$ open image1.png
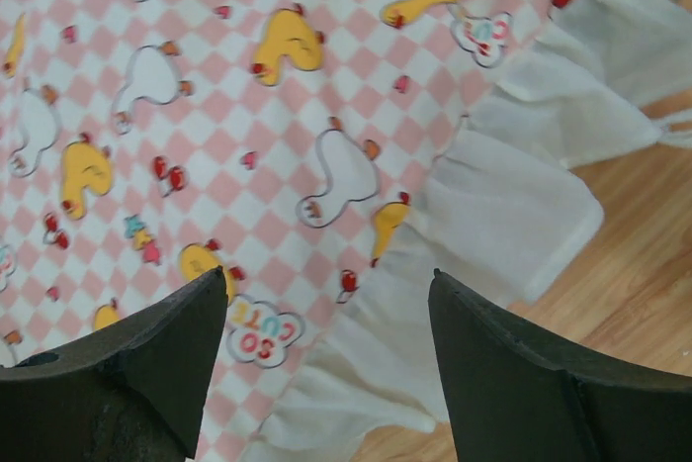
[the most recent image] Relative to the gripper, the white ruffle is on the right.
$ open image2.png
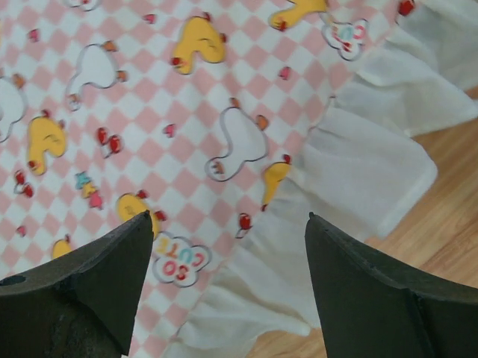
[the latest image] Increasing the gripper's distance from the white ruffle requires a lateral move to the left.
